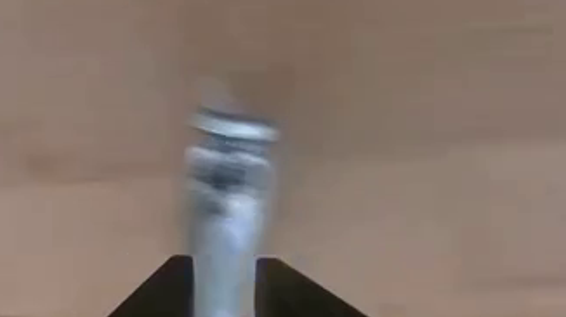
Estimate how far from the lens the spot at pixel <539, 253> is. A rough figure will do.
Estimated at 0.15 m.
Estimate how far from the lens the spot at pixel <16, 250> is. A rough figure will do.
Estimated at 0.14 m.
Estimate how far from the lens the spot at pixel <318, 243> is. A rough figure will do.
Estimated at 0.15 m.
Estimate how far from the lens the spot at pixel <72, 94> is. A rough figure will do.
Estimated at 0.12 m.
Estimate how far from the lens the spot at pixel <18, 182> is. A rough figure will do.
Estimated at 0.13 m.
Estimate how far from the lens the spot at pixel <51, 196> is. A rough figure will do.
Estimated at 0.13 m.
